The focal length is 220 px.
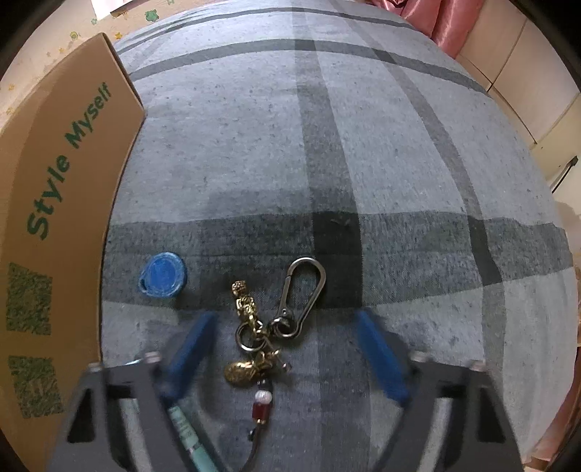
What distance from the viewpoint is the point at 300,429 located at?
0.09 meters

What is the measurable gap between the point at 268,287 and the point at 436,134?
0.638 feet

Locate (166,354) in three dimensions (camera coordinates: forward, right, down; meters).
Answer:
(0.070, -0.046, 0.039)

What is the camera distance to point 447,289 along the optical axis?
10.8 centimetres

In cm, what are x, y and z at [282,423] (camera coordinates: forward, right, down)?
(9.0, -0.2, 8.8)

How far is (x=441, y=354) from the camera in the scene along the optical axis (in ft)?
0.32

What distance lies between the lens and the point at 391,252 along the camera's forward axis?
116 mm

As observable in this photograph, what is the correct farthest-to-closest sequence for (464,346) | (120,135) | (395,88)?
1. (395,88)
2. (120,135)
3. (464,346)

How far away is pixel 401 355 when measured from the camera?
70mm

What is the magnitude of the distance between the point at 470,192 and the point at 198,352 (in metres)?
0.21

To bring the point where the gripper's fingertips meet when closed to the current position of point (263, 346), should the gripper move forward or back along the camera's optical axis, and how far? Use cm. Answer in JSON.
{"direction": "back", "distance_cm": 2.6}

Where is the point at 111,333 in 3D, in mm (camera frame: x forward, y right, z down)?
(103, -112, 52)

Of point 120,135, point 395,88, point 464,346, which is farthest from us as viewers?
point 395,88

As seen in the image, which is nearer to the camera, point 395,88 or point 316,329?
point 316,329

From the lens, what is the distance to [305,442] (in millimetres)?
86

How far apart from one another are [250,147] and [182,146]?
56 millimetres

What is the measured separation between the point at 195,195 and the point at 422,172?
0.518ft

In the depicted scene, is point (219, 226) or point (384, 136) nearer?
point (219, 226)

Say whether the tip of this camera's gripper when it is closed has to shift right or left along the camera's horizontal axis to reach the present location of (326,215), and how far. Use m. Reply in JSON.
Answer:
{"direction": "right", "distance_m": 0.021}

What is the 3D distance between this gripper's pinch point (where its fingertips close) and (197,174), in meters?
0.11

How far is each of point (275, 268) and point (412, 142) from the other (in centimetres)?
14.6

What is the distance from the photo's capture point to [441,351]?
0.10 metres

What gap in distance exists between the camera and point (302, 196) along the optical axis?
12.8 centimetres

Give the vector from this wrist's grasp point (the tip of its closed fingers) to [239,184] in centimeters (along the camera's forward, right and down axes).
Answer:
(0.2, -3.0, -7.8)

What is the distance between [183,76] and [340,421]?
1.137ft

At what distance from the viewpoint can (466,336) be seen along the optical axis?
98mm

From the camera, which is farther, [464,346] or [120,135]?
[120,135]
